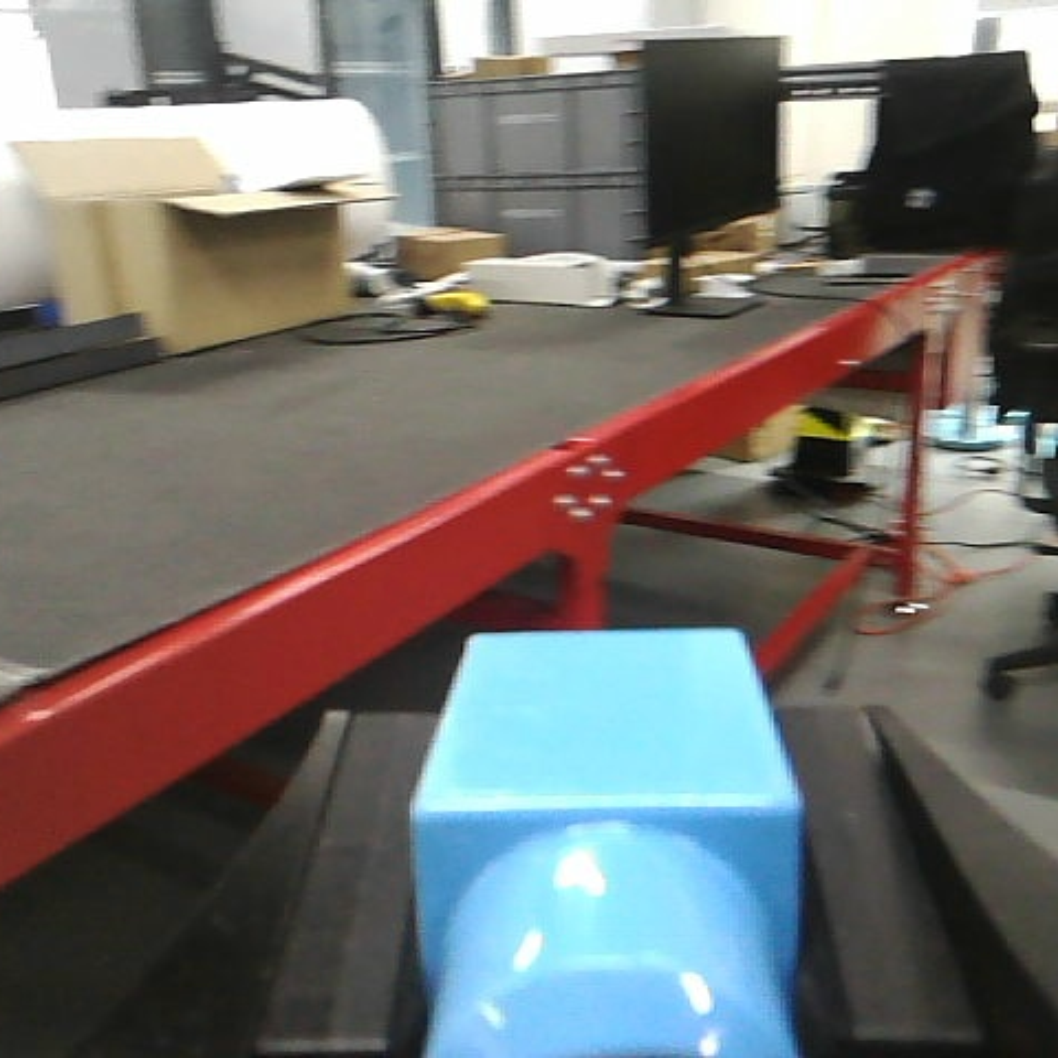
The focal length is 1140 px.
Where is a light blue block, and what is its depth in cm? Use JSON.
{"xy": [613, 752], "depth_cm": 9.7}
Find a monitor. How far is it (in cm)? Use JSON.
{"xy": [713, 133], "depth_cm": 190.0}
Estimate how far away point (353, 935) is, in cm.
8.7
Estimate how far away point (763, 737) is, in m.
0.100
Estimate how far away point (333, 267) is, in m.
2.063
